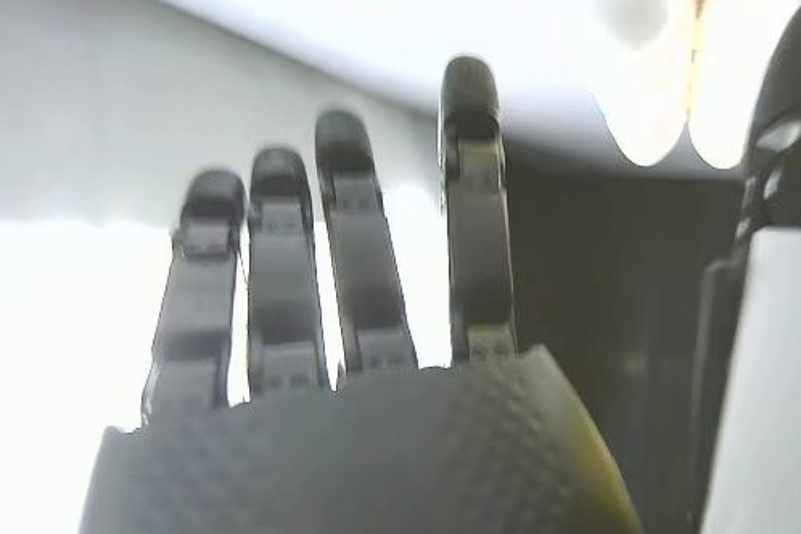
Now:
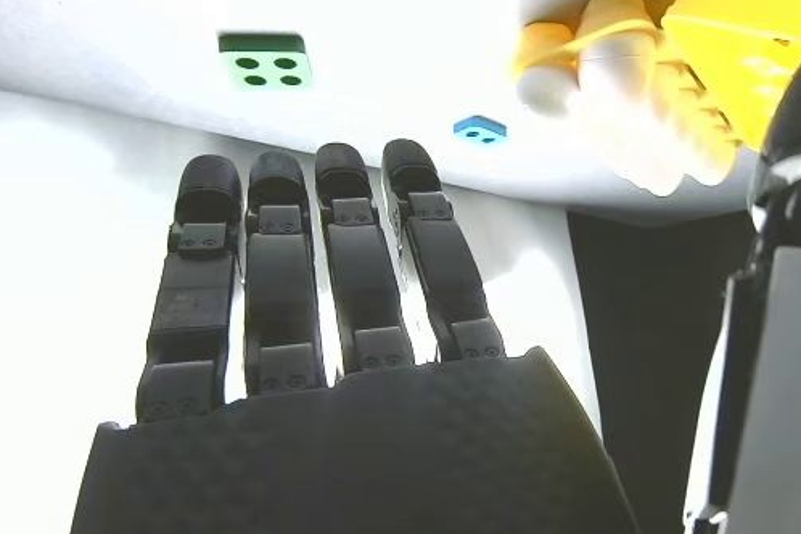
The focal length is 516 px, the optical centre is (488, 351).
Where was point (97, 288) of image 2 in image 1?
out of view
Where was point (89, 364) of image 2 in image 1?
out of view
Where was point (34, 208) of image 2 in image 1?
out of view
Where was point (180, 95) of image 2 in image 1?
out of view
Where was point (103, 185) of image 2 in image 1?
out of view
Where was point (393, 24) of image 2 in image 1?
out of view
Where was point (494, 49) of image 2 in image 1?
out of view
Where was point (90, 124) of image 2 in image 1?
out of view
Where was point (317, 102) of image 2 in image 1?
out of view
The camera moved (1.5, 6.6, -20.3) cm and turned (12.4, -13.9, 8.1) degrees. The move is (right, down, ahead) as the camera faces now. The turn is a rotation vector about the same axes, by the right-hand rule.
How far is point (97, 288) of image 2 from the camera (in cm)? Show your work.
Match in image 1: out of view, so can't triangulate
Depth ≈ 34.0 cm
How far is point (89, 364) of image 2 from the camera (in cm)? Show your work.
Match in image 1: out of view, so can't triangulate
Depth ≈ 33.8 cm
